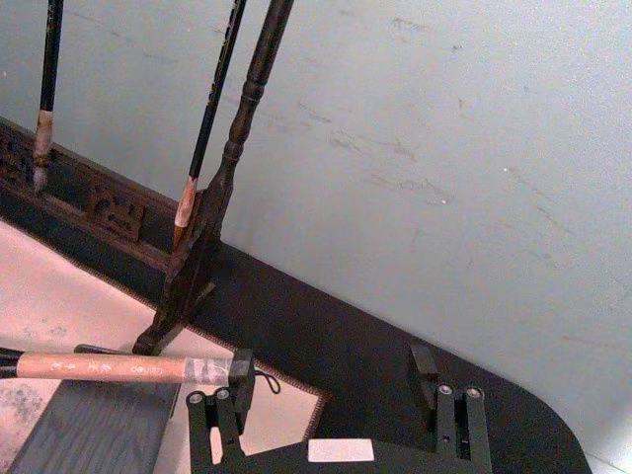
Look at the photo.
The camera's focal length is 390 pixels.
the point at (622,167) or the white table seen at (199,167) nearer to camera I don't see a white table.
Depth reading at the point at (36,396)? 237 millimetres
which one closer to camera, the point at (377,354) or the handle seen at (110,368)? the handle seen at (110,368)
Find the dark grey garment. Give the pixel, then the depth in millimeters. There isn't a dark grey garment in this view.
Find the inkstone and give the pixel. (90,434)
